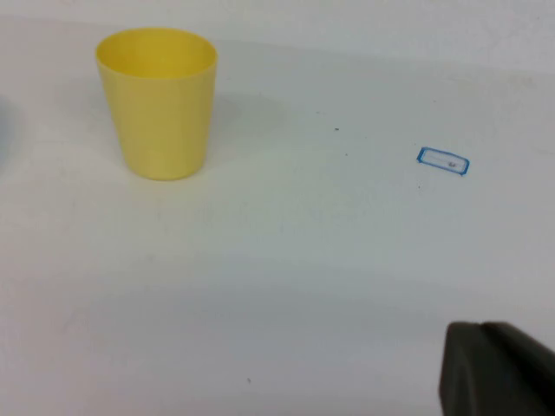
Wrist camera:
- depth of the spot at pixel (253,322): 0.293 m.
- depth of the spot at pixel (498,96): 0.502 m.
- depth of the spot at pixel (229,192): 0.372 m.
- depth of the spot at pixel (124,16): 0.553 m.
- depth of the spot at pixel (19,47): 0.502 m.
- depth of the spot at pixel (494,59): 0.544 m.
